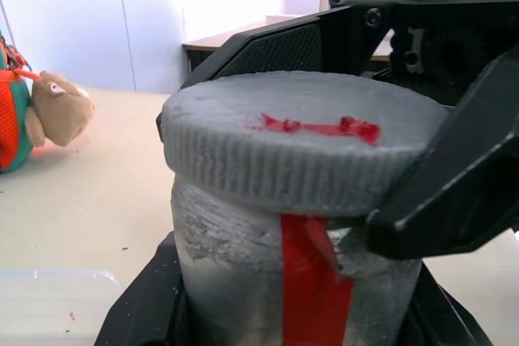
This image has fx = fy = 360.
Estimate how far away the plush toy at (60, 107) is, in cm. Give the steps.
Physical size ≈ 7.5 cm
Endpoints: (52, 141), (67, 79)
Size in the image = √((67 - 52)² + (141 - 79)²) = 64 px
Depth = focal length · physical size / size in the image = 360 · 7.5 / 64 = 42.2 cm
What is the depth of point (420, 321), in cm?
6.0
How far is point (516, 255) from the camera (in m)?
0.30
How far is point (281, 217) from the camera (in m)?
0.05
